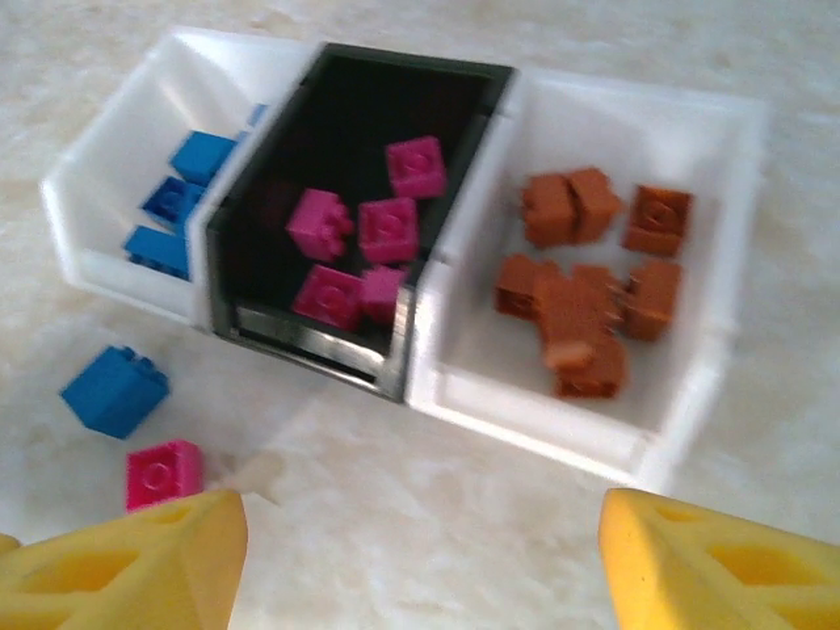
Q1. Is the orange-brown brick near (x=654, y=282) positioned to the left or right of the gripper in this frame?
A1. right

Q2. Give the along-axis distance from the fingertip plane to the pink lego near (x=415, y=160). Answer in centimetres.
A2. 27.1cm

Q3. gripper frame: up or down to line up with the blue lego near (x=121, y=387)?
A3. down

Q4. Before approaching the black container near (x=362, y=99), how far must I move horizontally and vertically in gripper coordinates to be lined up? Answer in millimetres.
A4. left 35mm, then up 57mm

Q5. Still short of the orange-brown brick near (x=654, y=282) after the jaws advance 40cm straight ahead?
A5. nope

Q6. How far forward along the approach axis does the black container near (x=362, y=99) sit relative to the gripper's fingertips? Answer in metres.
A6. 0.281m

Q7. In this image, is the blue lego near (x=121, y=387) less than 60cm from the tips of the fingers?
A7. yep

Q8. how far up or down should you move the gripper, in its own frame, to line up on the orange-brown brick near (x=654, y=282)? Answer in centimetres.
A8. down 2.1cm

